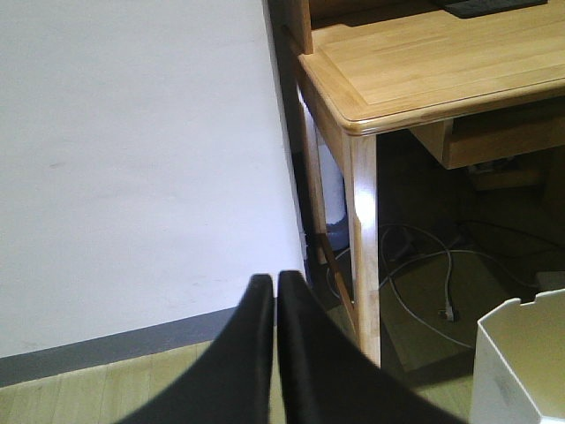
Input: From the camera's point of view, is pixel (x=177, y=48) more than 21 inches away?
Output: Yes
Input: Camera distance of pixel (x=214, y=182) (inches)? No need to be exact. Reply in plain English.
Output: 37 inches from the camera.
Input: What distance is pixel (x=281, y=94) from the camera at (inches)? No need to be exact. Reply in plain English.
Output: It's about 34 inches away.
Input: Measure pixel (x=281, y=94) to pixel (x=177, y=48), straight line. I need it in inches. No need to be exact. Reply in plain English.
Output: 8 inches
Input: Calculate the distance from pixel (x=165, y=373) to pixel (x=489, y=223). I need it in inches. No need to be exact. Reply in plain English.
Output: About 43 inches.
